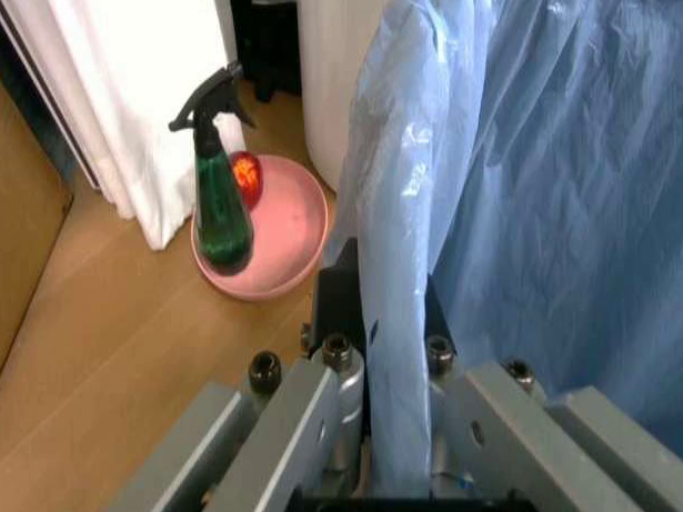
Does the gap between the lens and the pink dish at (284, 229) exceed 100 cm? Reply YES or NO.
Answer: NO.
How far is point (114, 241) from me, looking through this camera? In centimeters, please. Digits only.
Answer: 56.1
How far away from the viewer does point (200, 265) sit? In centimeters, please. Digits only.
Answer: 52.1
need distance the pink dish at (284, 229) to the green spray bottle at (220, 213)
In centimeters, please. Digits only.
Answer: 12.5
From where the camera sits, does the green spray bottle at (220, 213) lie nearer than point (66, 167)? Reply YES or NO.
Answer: YES.
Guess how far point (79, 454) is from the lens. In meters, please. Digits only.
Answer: 0.427
